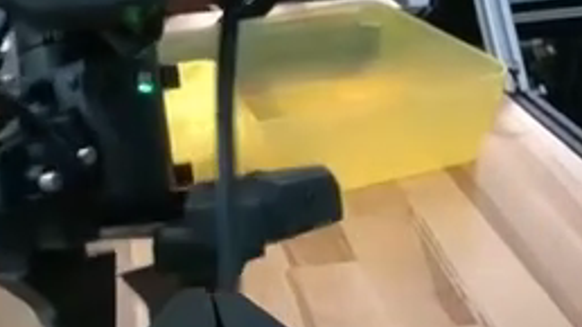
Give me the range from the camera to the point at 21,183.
0.231 m
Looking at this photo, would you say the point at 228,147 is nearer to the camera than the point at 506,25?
Yes
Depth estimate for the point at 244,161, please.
0.460 m
